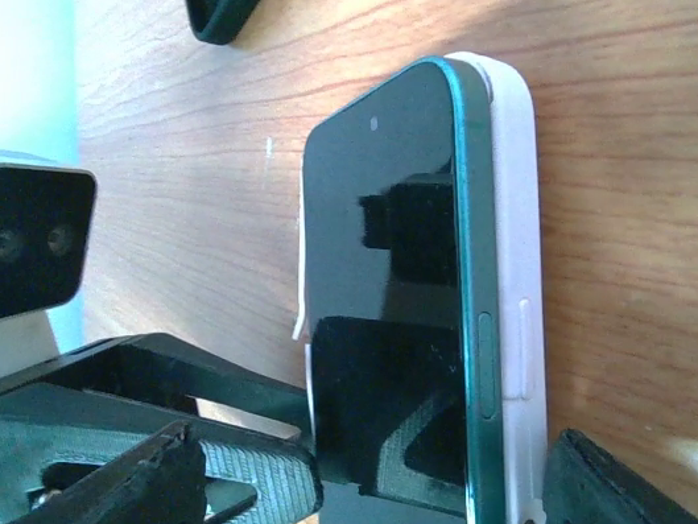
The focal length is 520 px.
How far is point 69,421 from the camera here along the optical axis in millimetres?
121

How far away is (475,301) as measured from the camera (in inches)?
3.30

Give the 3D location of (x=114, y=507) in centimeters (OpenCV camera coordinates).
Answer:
(-3.0, 3.1, 6.6)

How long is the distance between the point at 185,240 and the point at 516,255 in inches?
8.17

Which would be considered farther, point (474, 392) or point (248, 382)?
point (248, 382)

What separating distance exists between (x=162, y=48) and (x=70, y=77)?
301mm

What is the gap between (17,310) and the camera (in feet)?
0.46

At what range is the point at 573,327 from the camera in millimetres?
99

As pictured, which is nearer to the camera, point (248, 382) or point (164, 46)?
point (248, 382)

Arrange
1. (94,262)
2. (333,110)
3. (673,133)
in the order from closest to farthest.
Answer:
1. (673,133)
2. (333,110)
3. (94,262)

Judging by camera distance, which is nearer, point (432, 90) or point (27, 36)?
point (432, 90)

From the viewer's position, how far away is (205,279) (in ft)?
0.80

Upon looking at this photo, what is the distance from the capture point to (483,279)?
8.5 cm

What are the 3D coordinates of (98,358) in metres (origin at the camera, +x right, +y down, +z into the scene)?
(-0.079, 0.030, 0.165)

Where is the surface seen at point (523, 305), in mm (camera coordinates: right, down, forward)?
(30, 7, 87)

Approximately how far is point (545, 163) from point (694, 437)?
0.182ft

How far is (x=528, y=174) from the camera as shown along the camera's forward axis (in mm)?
88

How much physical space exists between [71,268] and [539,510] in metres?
0.14

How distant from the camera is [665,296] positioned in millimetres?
85

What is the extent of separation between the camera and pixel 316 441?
139mm

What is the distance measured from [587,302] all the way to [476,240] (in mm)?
29

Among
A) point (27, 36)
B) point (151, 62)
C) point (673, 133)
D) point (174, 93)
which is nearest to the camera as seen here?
point (673, 133)

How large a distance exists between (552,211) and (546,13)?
0.04 m
